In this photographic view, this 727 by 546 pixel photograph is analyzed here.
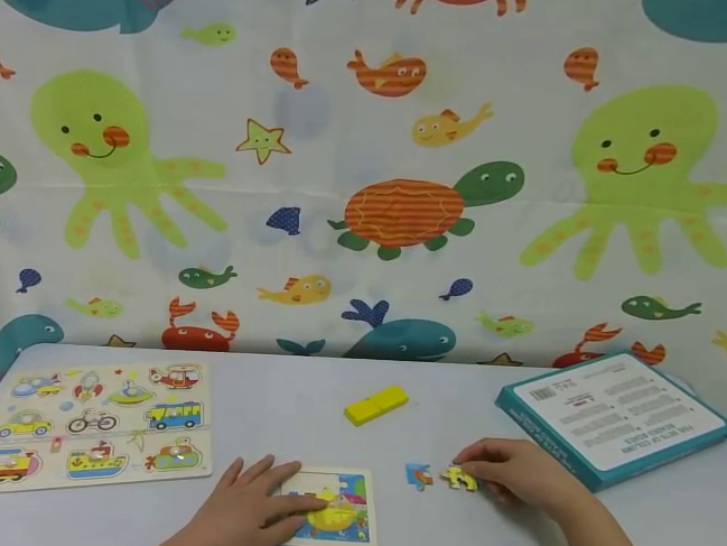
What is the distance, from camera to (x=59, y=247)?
68.0 centimetres

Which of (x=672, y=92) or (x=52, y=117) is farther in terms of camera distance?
(x=672, y=92)

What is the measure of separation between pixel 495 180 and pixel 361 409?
14.36 inches

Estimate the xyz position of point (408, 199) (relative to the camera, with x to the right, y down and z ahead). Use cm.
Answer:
(5.3, -10.1, 70.4)

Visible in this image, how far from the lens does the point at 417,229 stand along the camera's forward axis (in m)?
0.738

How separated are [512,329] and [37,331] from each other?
736 millimetres

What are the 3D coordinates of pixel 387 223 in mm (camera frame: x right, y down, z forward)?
(28, -71, 724)

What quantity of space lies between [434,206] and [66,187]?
0.476 metres

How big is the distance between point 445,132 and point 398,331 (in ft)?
1.130

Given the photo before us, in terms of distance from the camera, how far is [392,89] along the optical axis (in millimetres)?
612

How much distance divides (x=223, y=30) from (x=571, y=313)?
0.624 m

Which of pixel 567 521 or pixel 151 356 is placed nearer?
pixel 567 521

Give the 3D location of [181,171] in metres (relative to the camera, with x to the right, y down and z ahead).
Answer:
(-0.229, -0.144, 0.647)

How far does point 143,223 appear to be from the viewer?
2.238 feet

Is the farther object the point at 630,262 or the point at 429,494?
the point at 630,262

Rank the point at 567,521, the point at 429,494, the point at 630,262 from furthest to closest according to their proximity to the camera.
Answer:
the point at 630,262 → the point at 429,494 → the point at 567,521

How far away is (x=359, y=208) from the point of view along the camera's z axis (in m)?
0.701

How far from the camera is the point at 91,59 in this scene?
1.821 ft

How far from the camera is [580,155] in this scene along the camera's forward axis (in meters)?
0.683

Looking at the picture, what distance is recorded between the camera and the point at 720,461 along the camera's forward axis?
2.362 feet

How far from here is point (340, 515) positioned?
0.582m

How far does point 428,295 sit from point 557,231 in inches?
7.34

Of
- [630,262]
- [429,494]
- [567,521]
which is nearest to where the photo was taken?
[567,521]
